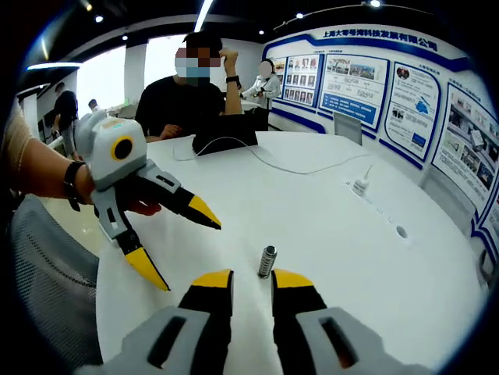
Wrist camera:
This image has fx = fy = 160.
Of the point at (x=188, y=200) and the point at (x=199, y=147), the point at (x=188, y=200) is higher.
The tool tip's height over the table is 78 mm.
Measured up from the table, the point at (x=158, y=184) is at 98 mm.
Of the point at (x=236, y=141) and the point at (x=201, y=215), the point at (x=201, y=215) is higher.
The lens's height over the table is 200 mm.
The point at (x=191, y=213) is 69 mm above the table.
